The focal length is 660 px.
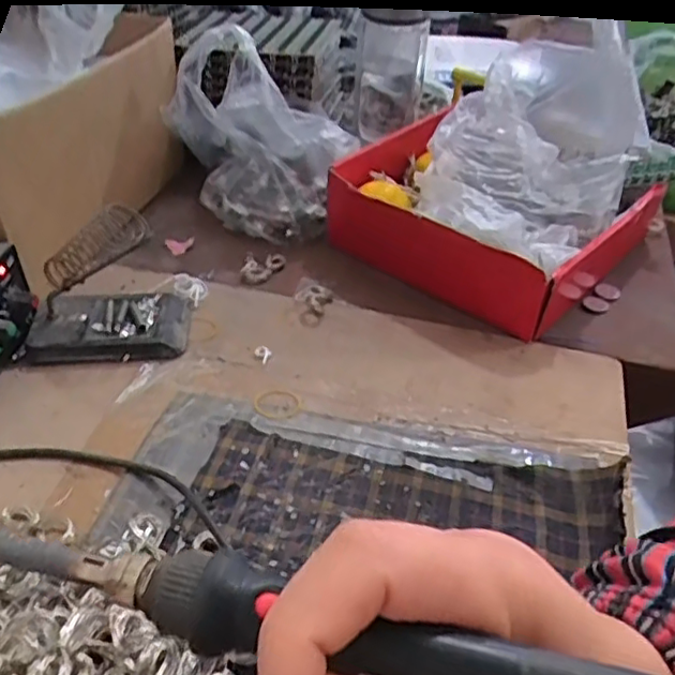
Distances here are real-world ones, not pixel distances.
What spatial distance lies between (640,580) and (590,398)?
249 mm

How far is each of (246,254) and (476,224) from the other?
206mm

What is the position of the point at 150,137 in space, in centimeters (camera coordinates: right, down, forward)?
(-17.1, -18.3, 60.6)

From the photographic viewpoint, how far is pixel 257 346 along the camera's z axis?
0.482 meters

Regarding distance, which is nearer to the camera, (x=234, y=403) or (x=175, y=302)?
(x=234, y=403)

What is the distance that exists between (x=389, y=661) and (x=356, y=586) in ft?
0.076

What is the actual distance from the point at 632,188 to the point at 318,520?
40.3 centimetres

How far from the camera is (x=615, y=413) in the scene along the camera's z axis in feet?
1.451

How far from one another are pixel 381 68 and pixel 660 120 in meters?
0.637

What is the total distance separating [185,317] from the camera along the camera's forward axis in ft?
1.619

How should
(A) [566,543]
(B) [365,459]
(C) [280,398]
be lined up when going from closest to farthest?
(A) [566,543], (B) [365,459], (C) [280,398]

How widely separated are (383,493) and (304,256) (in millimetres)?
272

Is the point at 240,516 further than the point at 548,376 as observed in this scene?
No

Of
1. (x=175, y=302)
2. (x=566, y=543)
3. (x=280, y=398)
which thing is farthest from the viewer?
(x=175, y=302)

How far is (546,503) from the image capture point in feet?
1.243

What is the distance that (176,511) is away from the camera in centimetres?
36.8

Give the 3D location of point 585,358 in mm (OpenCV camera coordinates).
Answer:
(180, 15, 482)

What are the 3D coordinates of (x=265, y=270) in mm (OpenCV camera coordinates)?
(-61, -57, 561)

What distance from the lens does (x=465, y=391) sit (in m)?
0.455

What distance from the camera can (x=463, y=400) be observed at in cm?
44.8

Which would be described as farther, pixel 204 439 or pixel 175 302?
pixel 175 302

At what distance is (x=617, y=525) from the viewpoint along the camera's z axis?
0.348 meters

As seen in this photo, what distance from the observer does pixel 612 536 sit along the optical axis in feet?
1.144
